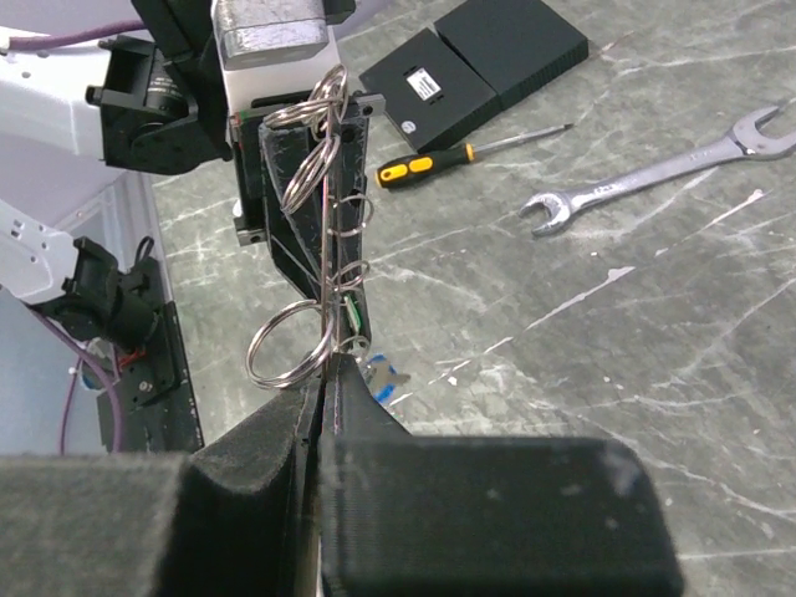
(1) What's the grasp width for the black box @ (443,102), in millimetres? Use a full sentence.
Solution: Measured across, the black box @ (443,102) comes to 100 millimeters.
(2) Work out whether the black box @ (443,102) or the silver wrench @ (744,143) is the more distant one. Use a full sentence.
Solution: Between the black box @ (443,102) and the silver wrench @ (744,143), the object deeper in the scene is the black box.
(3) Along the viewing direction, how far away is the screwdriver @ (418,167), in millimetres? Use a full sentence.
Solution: The distance from the camera to the screwdriver @ (418,167) is 553 millimeters.
